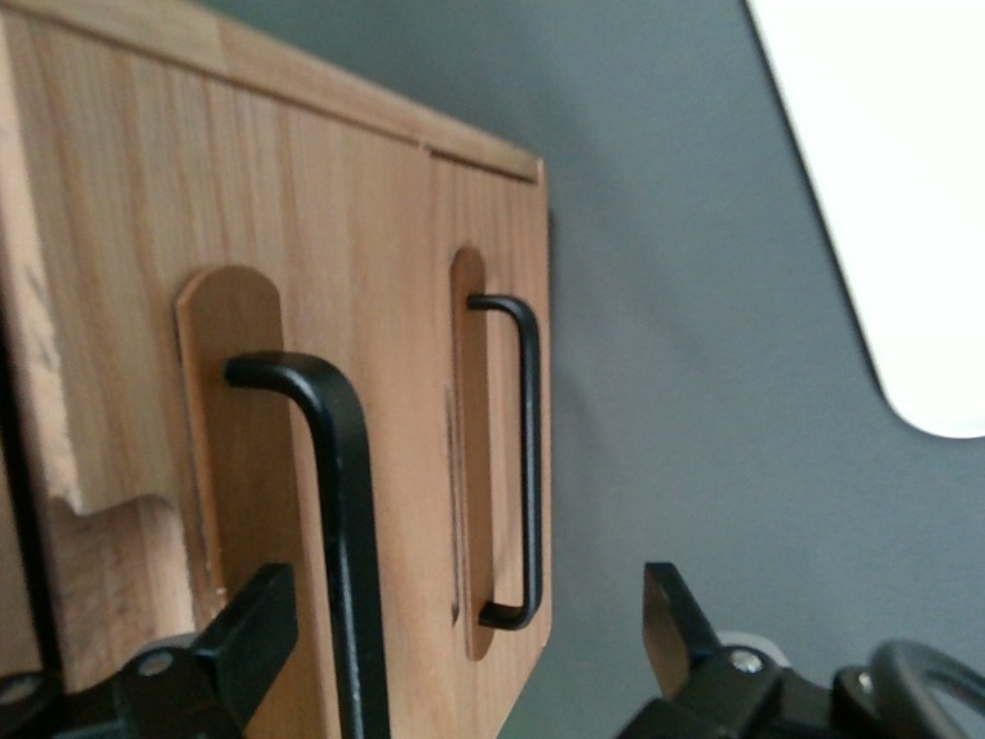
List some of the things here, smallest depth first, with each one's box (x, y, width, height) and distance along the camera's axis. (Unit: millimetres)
1. wooden cabinet: [0, 0, 551, 739], 127 mm
2. white board: [748, 0, 237, 437], 309 mm

